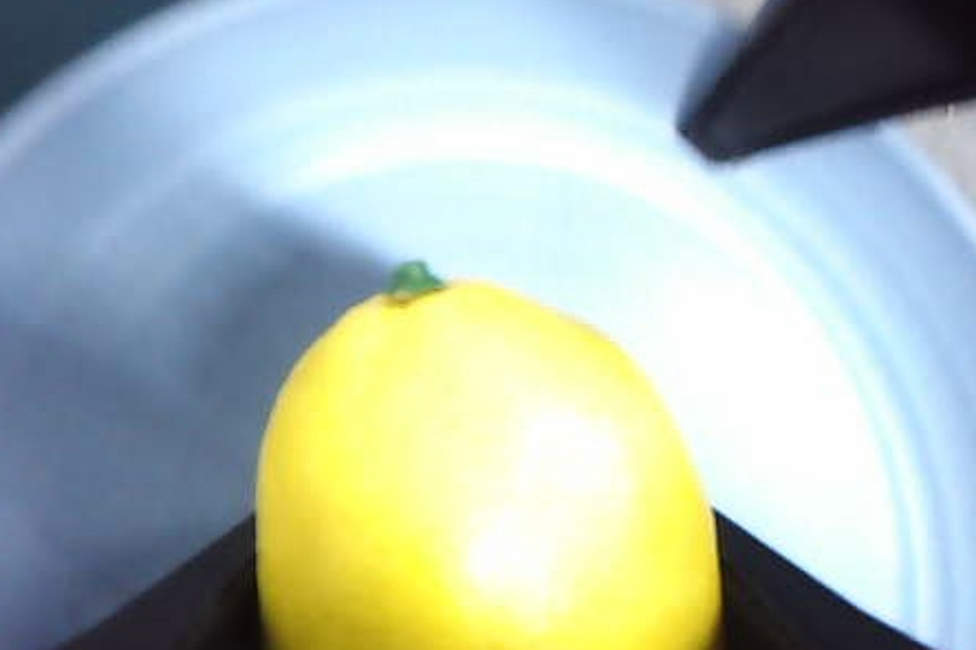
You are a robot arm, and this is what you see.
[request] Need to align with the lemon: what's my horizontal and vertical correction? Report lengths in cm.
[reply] left 0.0, up 1.8
